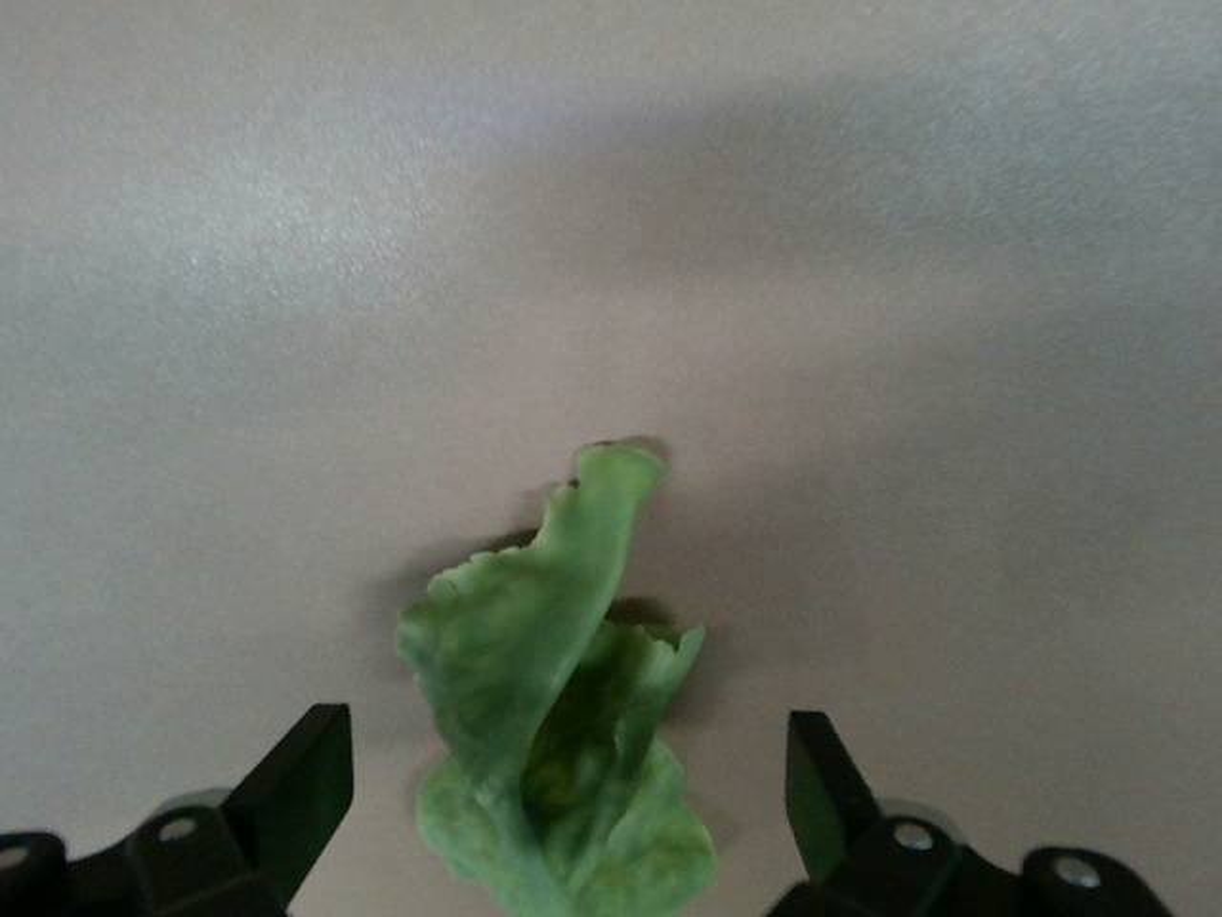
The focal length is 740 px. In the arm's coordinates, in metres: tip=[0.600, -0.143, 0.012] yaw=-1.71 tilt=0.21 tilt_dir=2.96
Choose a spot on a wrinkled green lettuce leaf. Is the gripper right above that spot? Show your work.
Wrinkled green lettuce leaf: pixel (554, 803)
Spot straight below the gripper: (570, 746)
Error right in the image: about -0.002 m
Error up in the image: about -0.002 m
Image right, in the arm's axes = (cos(yaw), sin(yaw)) = (cos(-1.71), sin(-1.71)) = (-0.139, -0.990)
Image up, in the arm's axes = (-sin(yaw), cos(yaw)) = (0.990, -0.139)
Move = error right * image right + error up * image up = -0.002 * (-0.139, -0.990) + (-0.002) * (0.990, -0.139) = (-0.002, 0.002) m
Target = tip + move = (0.600, -0.143) + (-0.002, 0.002) = (0.598, -0.141) m
Length of the move = sqrt((-0.002)^2 + 0.002^2) = 0.003 m
Lined up (within 0.02 m)? 0.003 < 0.02, so yes
